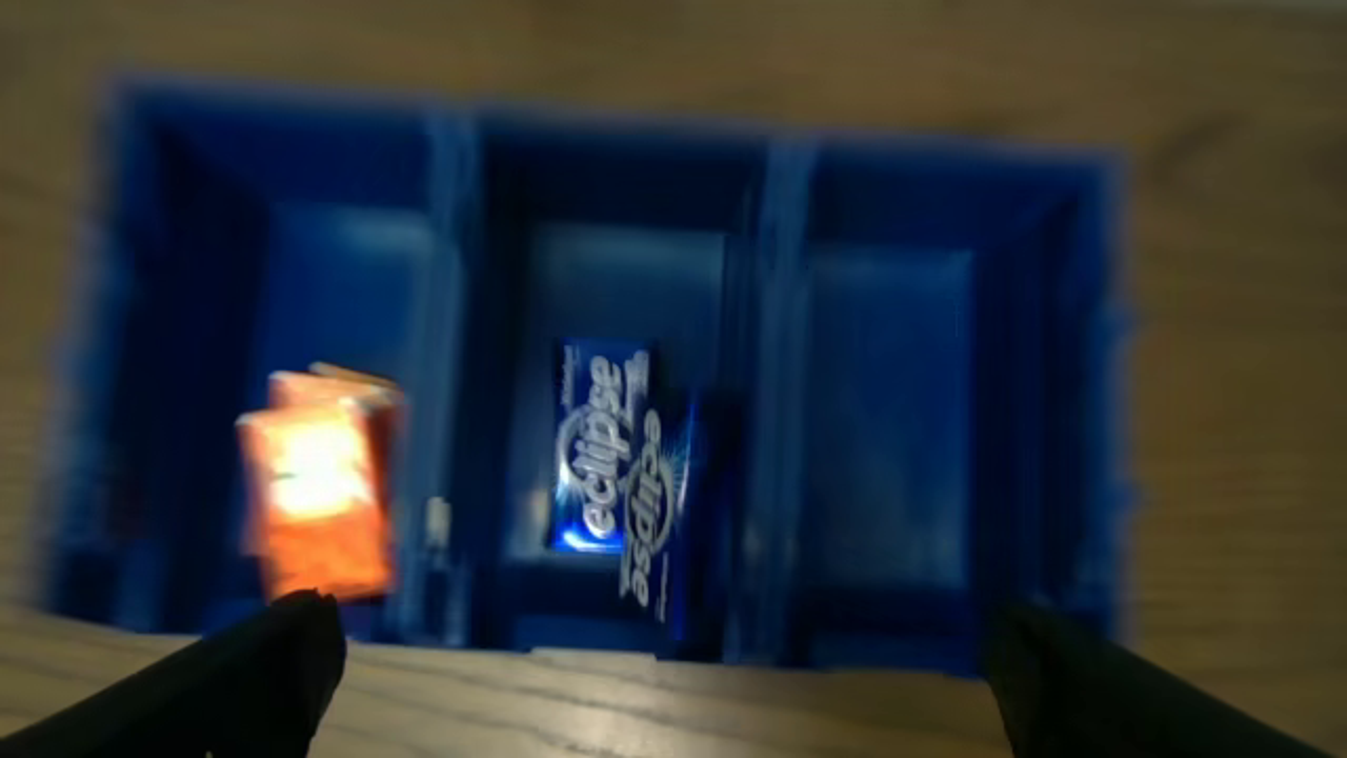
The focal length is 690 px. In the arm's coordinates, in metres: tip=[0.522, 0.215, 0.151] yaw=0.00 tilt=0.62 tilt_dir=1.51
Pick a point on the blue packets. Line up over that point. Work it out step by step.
Blue packets: pixel (628, 474)
Going straight down, the gripper lands at: (655, 526)
Gap right in the picture ≈ -0.010 m
Gap up in the picture ≈ 0.016 m
Picture right, in the arm's axes = (cos(yaw), sin(yaw)) = (cos(0.00), sin(0.00)) = (1.000, 0.000)
Picture up, in the arm's axes = (-sin(yaw), cos(yaw)) = (0.000, 1.000)
Move = gap right * picture right + gap up * picture up = -0.010 * (1.000, 0.000) + 0.016 * (0.000, 1.000) = (-0.010, 0.016) m
New position = tip + move = (0.522, 0.215) + (-0.010, 0.016) = (0.512, 0.231) m
Distance to move = sqrt((-0.010)^2 + 0.016^2) = 0.019 m
Lined up before moving (within 0.02 m)? 0.019 < 0.02, so yes
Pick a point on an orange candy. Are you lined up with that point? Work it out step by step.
Orange candy: pixel (316, 495)
Going straight down, the gripper lands at: (655, 526)
Gap right in the picture ≈ -0.106 m
Gap up in the picture ≈ 0.007 m
Picture right, in the arm's axes = (cos(yaw), sin(yaw)) = (cos(0.00), sin(0.00)) = (1.000, 0.000)
Picture up, in the arm's axes = (-sin(yaw), cos(yaw)) = (0.000, 1.000)
Move = gap right * picture right + gap up * picture up = -0.106 * (1.000, 0.000) + 0.007 * (0.000, 1.000) = (-0.106, 0.007) m
New position = tip + move = (0.522, 0.215) + (-0.106, 0.007) = (0.416, 0.222) m
Distance to move = sqrt((-0.106)^2 + 0.007^2) = 0.106 m
Lined up (within 0.02 m)? 0.106 >= 0.02, so no
